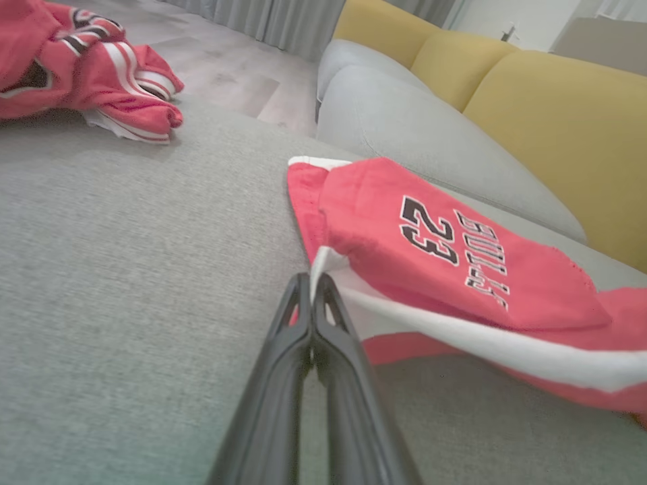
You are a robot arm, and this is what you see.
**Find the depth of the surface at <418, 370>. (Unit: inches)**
6.6 inches

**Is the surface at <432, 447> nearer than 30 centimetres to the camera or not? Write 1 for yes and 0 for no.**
1

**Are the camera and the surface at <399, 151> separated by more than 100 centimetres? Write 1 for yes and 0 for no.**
0

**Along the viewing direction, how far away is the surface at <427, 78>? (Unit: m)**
2.096 metres

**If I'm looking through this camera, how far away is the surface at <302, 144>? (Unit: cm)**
35.1 centimetres

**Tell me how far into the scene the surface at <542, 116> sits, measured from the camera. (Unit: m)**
1.042 metres

